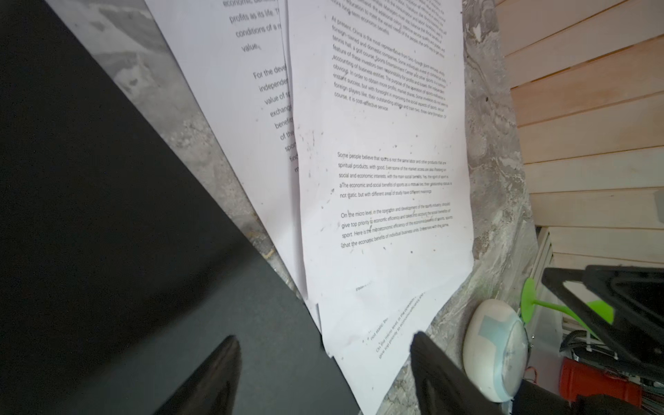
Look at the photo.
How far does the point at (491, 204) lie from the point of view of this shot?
312 mm.
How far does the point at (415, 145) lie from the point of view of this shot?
211 mm.
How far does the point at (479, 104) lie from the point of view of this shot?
283 mm.
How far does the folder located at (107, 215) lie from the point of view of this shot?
92 mm.
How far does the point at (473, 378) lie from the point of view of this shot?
260 mm.
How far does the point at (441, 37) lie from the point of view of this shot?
228 mm.
